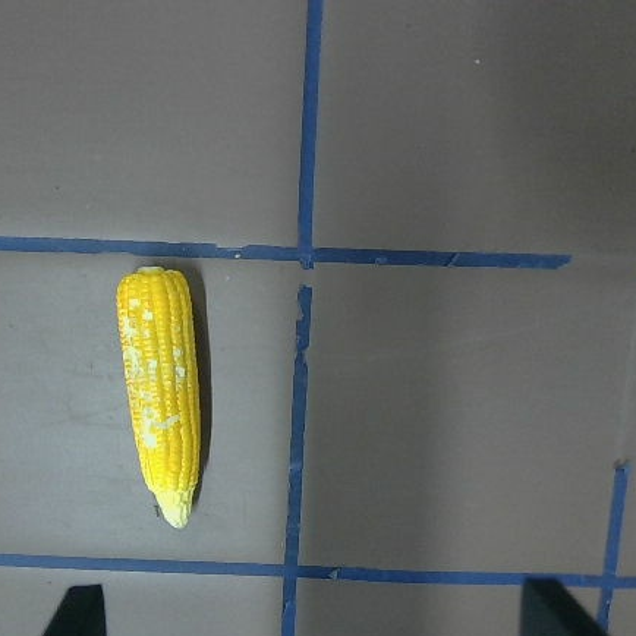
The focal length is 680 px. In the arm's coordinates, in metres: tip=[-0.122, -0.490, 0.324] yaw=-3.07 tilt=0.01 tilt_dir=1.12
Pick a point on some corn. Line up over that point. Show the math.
Corn: pixel (154, 304)
Going straight down, the gripper lands at: (277, 377)
Gap right in the image ~ -0.079 m
Gap up in the image ~ 0.058 m
Image right, in the arm's axes = (cos(yaw), sin(yaw)) = (cos(-3.07), sin(-3.07)) = (-0.997, -0.072)
Image up, in the arm's axes = (-sin(yaw), cos(yaw)) = (0.072, -0.997)
Move = gap right * image right + gap up * image up = -0.079 * (-0.997, -0.072) + 0.058 * (0.072, -0.997) = (0.083, -0.052) m
Goal = tip + move = (-0.122, -0.490) + (0.083, -0.052) = (-0.039, -0.542) m
Distance to move = sqrt(0.083**2 + (-0.052)**2) = 0.098 m
Lined up already (within 0.02 m)? 0.098 >= 0.02, so no
